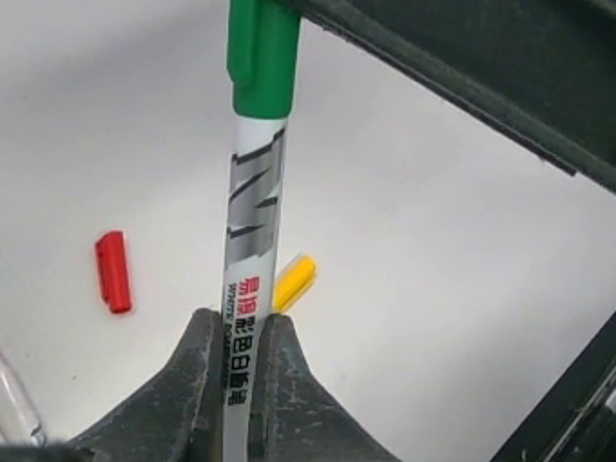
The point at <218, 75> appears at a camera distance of 45.2 cm.
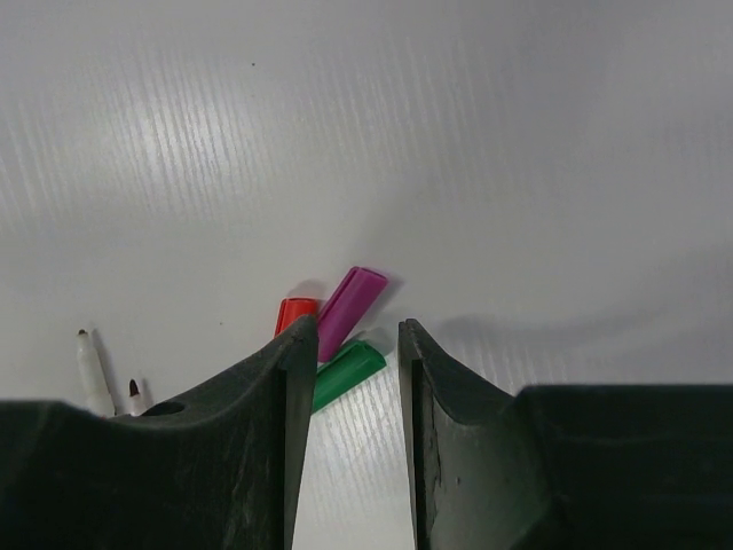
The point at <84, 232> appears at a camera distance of 19.2 cm.
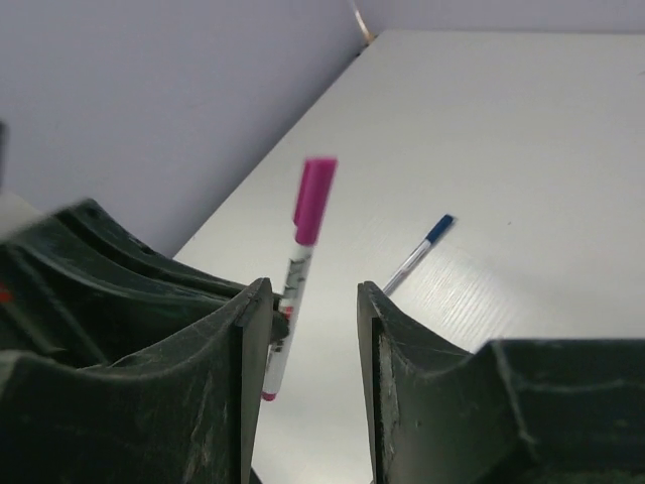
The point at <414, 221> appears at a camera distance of 50.1 cm.
